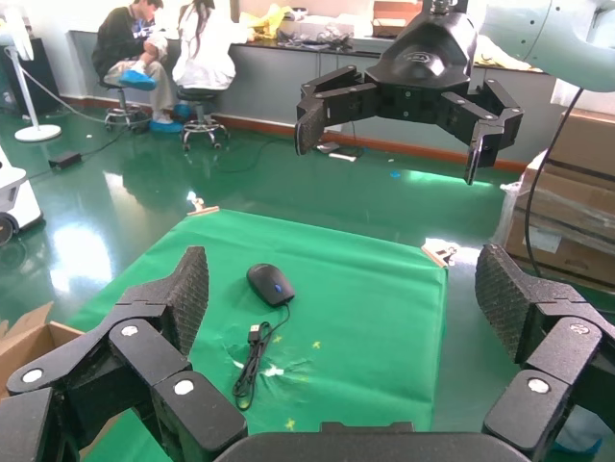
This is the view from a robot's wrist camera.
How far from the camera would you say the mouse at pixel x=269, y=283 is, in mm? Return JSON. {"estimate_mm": 732}
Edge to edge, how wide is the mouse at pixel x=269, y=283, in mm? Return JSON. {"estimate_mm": 57}
